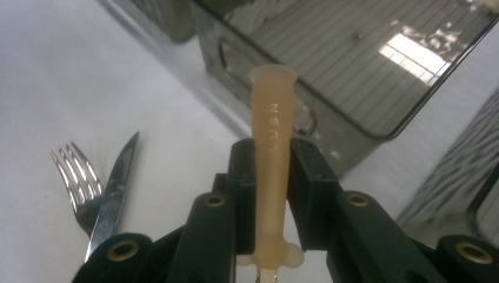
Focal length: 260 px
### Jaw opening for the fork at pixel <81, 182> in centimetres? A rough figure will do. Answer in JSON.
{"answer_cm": 2}

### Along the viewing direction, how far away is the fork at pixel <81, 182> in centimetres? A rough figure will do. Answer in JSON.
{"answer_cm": 19}

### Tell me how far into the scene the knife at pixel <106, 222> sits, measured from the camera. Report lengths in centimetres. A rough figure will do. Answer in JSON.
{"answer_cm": 17}

